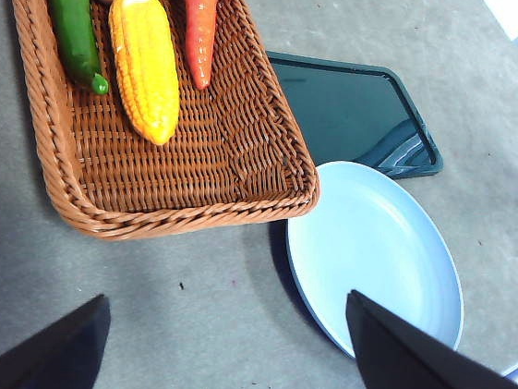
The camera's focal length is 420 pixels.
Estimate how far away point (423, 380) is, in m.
0.081
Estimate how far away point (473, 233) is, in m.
0.516
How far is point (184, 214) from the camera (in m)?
0.252
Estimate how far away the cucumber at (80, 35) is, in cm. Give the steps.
Physical size ≈ 2.6 cm
Edge pixels: (58, 41), (93, 33)
Size in pixels = √((93 − 58)² + (41 − 33)²) = 36 px
Distance = focal length × physical size ÷ size in pixels = 420 × 2.6 ÷ 36 = 30.3 cm
